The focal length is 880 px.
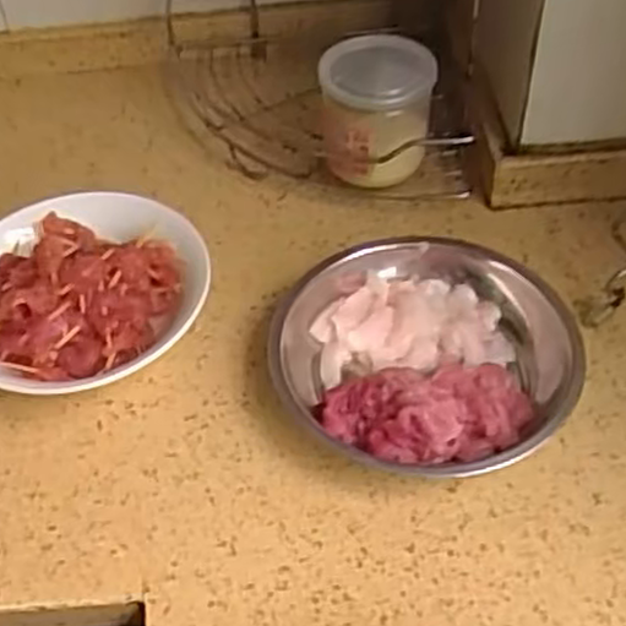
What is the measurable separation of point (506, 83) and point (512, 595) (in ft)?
1.280

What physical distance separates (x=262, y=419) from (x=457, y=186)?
277 mm

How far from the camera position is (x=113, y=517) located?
0.545 metres

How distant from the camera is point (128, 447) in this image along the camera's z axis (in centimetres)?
57.8

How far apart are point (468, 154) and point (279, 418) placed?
293mm

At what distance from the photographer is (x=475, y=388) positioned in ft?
1.912

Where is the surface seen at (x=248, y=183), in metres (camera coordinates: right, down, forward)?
(-0.057, -0.112, 0.762)

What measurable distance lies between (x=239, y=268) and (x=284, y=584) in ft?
0.881

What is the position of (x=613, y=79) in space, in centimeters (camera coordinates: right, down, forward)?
(22.8, -17.8, 69.2)

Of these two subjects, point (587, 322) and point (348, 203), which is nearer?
point (587, 322)

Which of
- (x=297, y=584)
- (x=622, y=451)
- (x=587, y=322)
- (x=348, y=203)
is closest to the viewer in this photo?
(x=297, y=584)

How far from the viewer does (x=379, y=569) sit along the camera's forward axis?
0.518 metres

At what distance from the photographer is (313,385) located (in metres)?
0.622

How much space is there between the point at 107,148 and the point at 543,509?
0.484 meters

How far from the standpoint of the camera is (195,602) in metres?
0.505

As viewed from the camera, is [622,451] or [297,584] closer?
[297,584]

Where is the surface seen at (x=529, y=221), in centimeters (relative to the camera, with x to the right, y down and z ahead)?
(17.3, -7.4, 72.4)

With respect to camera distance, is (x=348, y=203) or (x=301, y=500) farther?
(x=348, y=203)

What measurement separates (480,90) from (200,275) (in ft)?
0.906

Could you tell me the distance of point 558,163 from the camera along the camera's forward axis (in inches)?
27.40

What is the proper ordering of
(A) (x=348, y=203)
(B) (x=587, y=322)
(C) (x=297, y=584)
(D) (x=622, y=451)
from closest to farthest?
(C) (x=297, y=584), (D) (x=622, y=451), (B) (x=587, y=322), (A) (x=348, y=203)

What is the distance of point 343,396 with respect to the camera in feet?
1.905

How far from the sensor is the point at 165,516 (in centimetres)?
54.4
